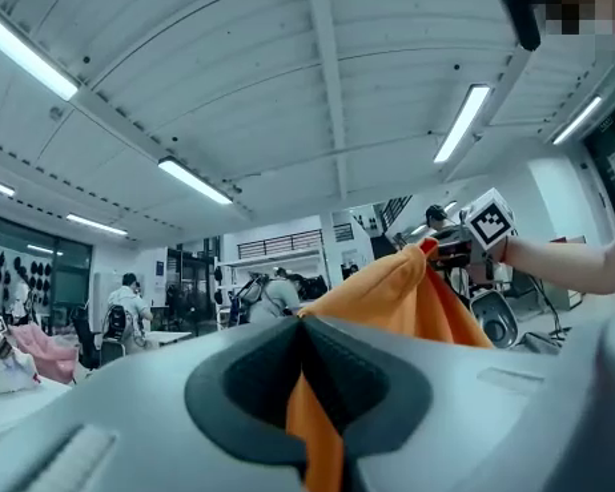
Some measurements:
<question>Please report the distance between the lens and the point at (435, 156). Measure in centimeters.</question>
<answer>209.4 centimeters</answer>
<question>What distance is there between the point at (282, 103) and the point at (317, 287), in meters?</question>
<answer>2.499 meters</answer>
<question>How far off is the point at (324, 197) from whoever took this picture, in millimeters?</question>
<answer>3832 millimeters</answer>
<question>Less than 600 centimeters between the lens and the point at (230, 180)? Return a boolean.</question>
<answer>true</answer>
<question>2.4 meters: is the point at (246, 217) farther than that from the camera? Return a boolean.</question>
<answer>true</answer>
